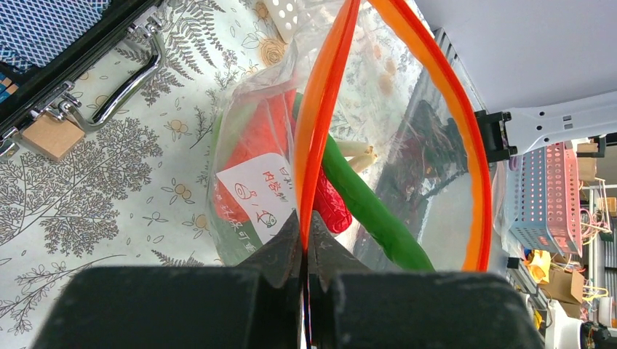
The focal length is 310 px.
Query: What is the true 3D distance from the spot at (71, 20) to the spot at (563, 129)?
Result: About 20.7 inches, straight-line.
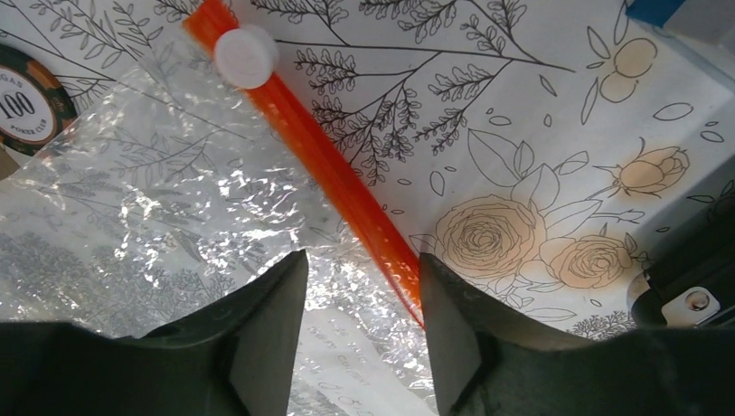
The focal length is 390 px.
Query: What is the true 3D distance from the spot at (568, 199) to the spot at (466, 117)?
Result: About 1.8 inches, straight-line.
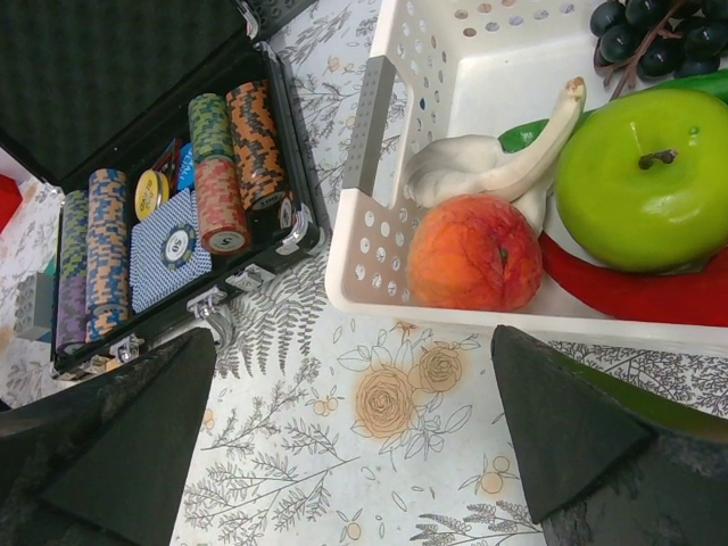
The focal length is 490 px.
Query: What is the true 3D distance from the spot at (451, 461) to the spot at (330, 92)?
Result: About 11.8 inches, straight-line.
